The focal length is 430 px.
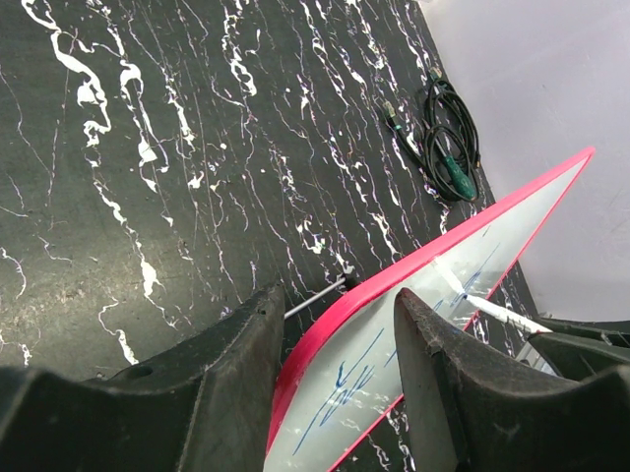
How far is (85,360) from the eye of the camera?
30.4 cm

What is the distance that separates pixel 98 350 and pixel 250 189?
0.204 meters

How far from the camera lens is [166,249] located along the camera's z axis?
366 mm

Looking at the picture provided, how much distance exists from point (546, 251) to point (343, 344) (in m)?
0.838

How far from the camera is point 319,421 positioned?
198 millimetres

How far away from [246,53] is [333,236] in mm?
231

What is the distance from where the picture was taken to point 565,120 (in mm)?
764

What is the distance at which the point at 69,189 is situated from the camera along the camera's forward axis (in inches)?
12.92

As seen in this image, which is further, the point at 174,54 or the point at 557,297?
the point at 557,297

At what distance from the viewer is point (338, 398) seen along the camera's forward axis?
194mm

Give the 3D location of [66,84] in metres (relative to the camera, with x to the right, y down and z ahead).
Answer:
(-0.196, -0.120, 0.348)

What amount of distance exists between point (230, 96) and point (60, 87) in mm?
161

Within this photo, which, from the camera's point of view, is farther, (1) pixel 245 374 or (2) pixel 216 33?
(2) pixel 216 33

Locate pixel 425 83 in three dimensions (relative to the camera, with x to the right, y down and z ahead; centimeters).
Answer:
(20.7, -28.5, 78.1)

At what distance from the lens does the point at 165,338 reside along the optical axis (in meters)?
0.346

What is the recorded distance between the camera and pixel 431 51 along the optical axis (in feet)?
2.749

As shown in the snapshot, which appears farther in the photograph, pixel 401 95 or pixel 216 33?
pixel 401 95

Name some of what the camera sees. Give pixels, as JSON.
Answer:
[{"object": "board", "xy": [367, 358]}, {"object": "whiteboard", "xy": [486, 245]}]
